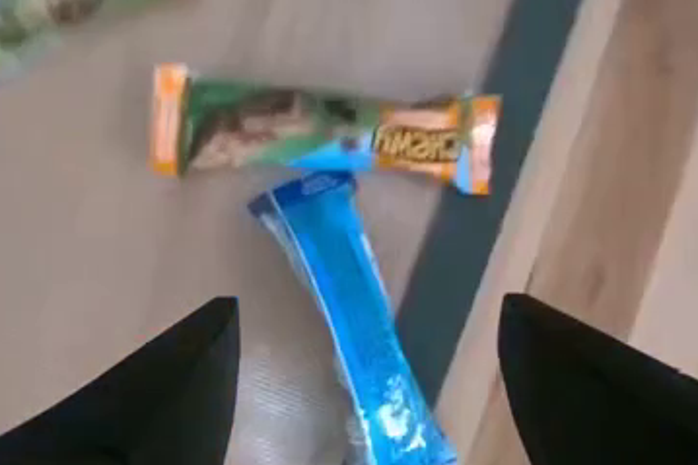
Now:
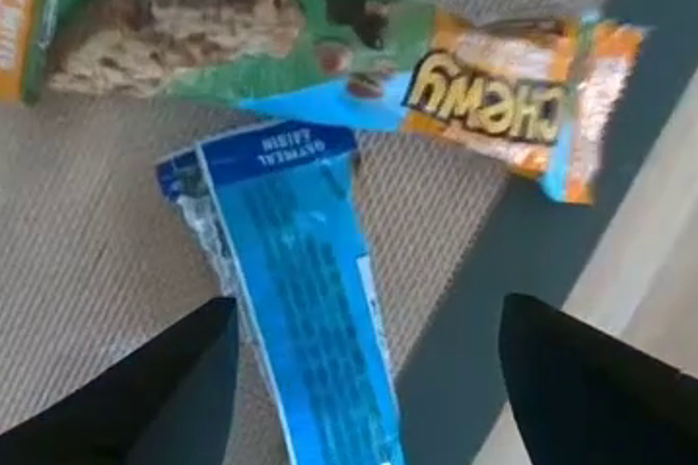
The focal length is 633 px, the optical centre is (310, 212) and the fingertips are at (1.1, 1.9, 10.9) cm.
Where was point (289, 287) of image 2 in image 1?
[327, 255]
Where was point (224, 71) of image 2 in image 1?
[279, 146]
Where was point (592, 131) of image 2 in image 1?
[483, 154]
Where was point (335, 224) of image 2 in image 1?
[347, 220]
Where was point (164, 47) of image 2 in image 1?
[247, 138]
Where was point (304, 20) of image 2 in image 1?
[316, 115]
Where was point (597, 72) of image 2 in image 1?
[478, 122]
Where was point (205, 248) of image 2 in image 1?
[277, 237]
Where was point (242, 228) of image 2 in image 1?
[295, 219]
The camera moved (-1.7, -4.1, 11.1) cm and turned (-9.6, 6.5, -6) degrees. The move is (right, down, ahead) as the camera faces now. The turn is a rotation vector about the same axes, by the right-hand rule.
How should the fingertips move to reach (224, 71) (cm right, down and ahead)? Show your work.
Match in image 1: (279, 146)
Lens distortion: small
With the camera's turn undone = (279, 146) rotated by (9.6, -6.5, 6) degrees = (217, 28)
Parallax in y = 28 - 71 = -43 px
Pixels from centre = 28 - 212 = -184 px
Depth = (focal length · move down - pixels from centre · move ahead) / parallax = (633 · (-4.1) - (-184) · 11.1) / (-43) = (-2595.3 - (-2042.4)) / (-43) = -552.9 / (-43) = 12.9 cm
Right of the camera = (x - centre x) · depth / focal length = (224 - 310) · 12.9 / 633 = -1.8 cm
Down from the camera = (y - centre y) · depth / focal length = (71 - 212) · 12.9 / 633 = -2.9 cm
Offset = (right, down, depth) - fingertips = (-1.8, -2.9, 12.9) - (1.1, 1.9, 10.9) = (-2.9, -4.8, 2.0) cm
Is that point where the fingertips would close? no
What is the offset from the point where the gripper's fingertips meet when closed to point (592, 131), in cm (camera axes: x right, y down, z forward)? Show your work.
Match in image 1: (483, 154)
Lens distortion: small
With the camera's turn undone = (483, 154) rotated by (9.6, -6.5, 6) degrees = (422, 62)
Parallax in x = 422 - 592 = -170 px
Pixels from centre = 422 - 310 = 112 px
Depth = (focal length · move right - pixels from centre · move ahead) / parallax = (633 · (-1.7) - 112 · 11.1) / (-170) = (-1076.1 - 1243.2) / (-170) = -2319.3 / (-170) = 13.6 cm
Right of the camera = (x - centre x) · depth / focal length = (592 - 310) · 13.6 / 633 = 6.1 cm
Down from the camera = (y - centre y) · depth / focal length = (131 - 212) · 13.6 / 633 = -1.7 cm
Offset = (right, down, depth) - fingertips = (6.1, -1.7, 13.6) - (1.1, 1.9, 10.9) = (5.0, -3.6, 2.7) cm
Is that point where the fingertips would close? no
